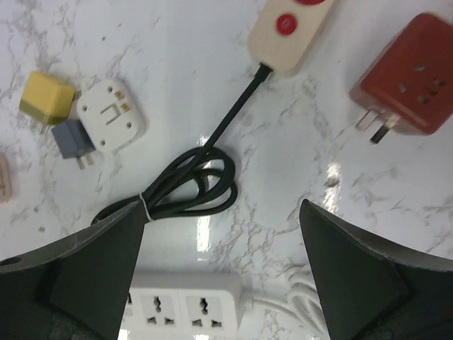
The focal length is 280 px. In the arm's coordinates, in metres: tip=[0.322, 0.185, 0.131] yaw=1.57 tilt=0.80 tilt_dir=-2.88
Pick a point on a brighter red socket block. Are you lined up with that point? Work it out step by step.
Brighter red socket block: at (406, 86)
Where the gripper would land if lowered straight down: (254, 180)
Offset right in the picture ≈ 0.105 m
Offset up in the picture ≈ 0.070 m
Picture right, in the arm's axes = (cos(yaw), sin(yaw)) = (cos(1.57), sin(1.57)) = (0.001, 1.000)
Picture up, in the arm's axes = (-sin(yaw), cos(yaw)) = (-1.000, 0.001)
Move = offset right × picture right + offset up × picture up = 0.105 × (0.001, 1.000) + 0.070 × (-1.000, 0.001) = (-0.070, 0.105) m
Target = tip + move = (0.322, 0.185) + (-0.070, 0.105) = (0.252, 0.290) m
Distance to move = √((-0.070)² + 0.105²) = 0.126 m
Lined up (within 0.02 m)? 0.126 ≥ 0.02, so no
